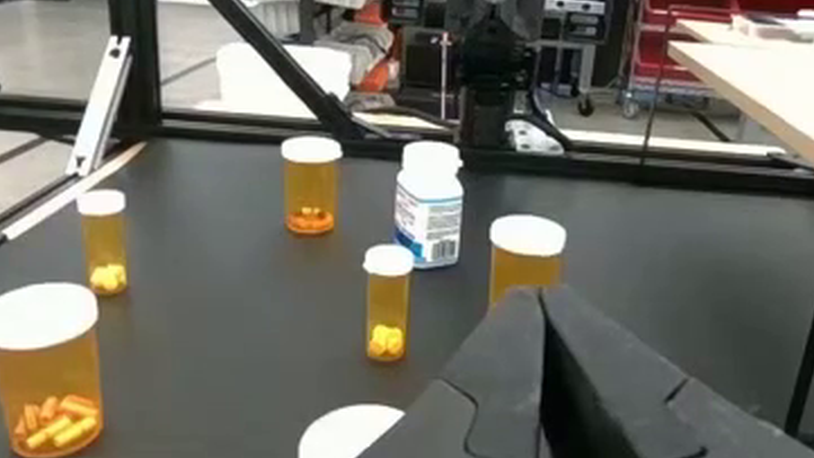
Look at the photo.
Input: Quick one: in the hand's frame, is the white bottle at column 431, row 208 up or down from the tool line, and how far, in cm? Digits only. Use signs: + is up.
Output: -13.8
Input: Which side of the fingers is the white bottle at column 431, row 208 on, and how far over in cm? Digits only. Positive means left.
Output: 3.4
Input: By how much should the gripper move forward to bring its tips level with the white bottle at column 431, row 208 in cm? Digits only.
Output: 38.0
